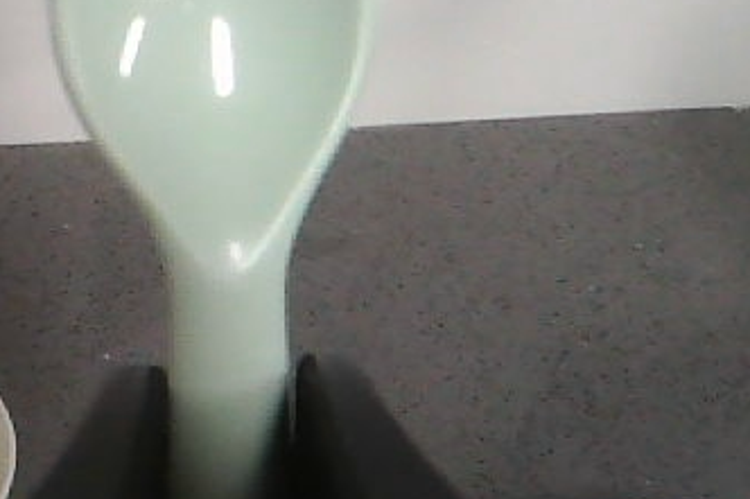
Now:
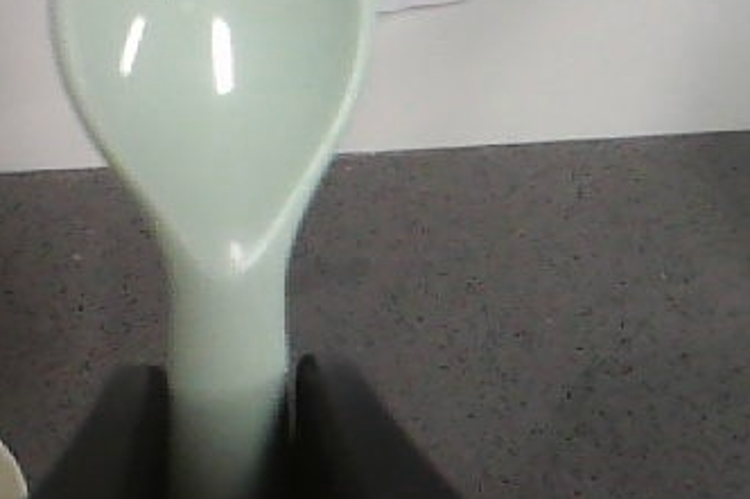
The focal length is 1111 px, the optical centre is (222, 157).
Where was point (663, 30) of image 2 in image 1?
[639, 7]
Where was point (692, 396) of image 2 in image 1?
[665, 359]
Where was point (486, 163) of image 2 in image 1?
[467, 138]
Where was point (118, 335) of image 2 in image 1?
[106, 300]
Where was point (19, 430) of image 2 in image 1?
[9, 389]
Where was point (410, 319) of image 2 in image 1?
[391, 286]
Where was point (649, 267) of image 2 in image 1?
[625, 237]
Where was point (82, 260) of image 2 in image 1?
[71, 229]
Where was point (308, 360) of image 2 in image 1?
on the gripper
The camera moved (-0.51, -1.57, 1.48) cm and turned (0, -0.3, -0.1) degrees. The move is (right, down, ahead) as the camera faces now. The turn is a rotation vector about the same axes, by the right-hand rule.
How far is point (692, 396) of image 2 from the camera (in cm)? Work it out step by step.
Match in image 1: (665, 359)
Lens distortion: small
Without the rotation = (665, 359) rotated by (0, 0.3, 0.1) degrees = (671, 360)
Disparity in y = 360 - 396 = -36 px
Pixels from centre = 360 - 157 = 203 px
Depth = (focal length * move down - pixels from centre * move ahead) / disparity = (1111 * (-1.57) - 203 * 1.48) / (-36) = (-1744.27 - 300.44) / (-36) = -2044.71 / (-36) = 56.8 cm
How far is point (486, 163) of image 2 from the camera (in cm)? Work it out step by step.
Match in image 1: (467, 138)
Lens distortion: small
Without the rotation = (467, 138) rotated by (0, 0.3, 0.1) degrees = (473, 138)
Disparity in y = 138 - 163 = -25 px
Pixels from centre = 138 - 157 = -19 px
Depth = (focal length * move down - pixels from centre * move ahead) / disparity = (1111 * (-1.57) - (-19) * 1.48) / (-25) = (-1744.27 - (-28.12)) / (-25) = -1716.15 / (-25) = 68.6 cm
